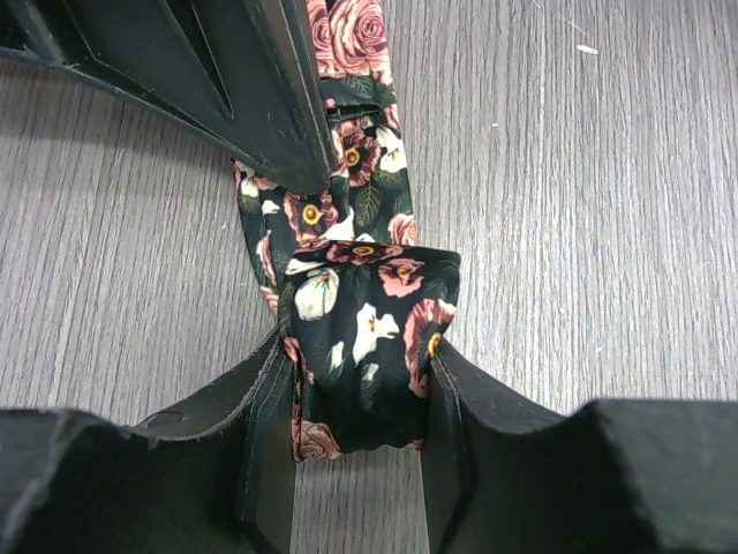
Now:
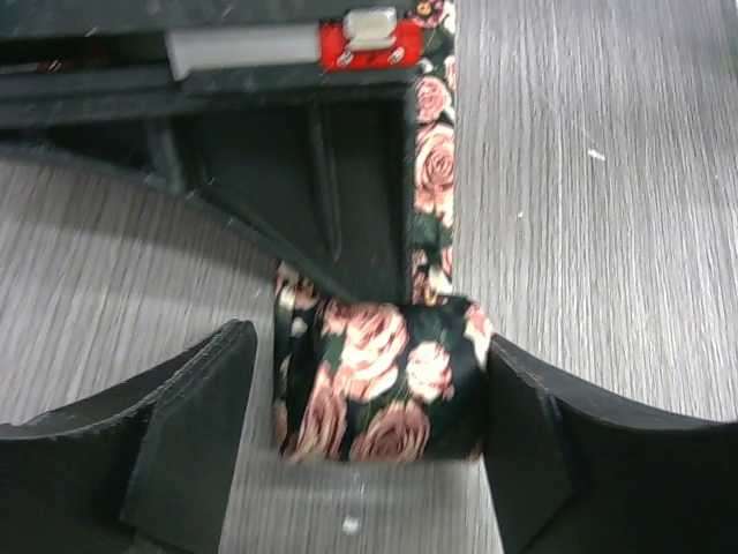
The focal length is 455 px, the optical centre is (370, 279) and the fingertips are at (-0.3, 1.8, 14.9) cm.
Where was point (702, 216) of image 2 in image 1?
[719, 105]
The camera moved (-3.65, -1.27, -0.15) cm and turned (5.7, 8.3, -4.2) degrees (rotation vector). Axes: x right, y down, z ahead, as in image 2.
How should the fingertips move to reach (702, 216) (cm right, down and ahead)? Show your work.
In image 1: (719, 105)
Lens distortion: small
Corrected for the turn = (719, 105) rotated by (-5.7, -8.3, 4.2) degrees = (625, 189)
Parallax in x = 625 − 702 = -77 px
Pixels from centre = 625 − 370 = 255 px
Depth = (focal length × move right − pixels from centre × move ahead) ÷ parallax = (455 × (-3.65) − 255 × (-0.15)) ÷ (-77) = (-1660.75 − (-38.25)) ÷ (-77) = -1622.5 ÷ (-77) = 21.1 cm
Right of the camera ≈ 15.7 cm
Down from the camera ≈ -3.0 cm
Offset = (right, down, depth) − fingertips = (15.7, -3.0, 21.1) − (-0.3, 1.8, 14.9) = (16.0, -4.8, 6.2) cm
Between the fingers? no
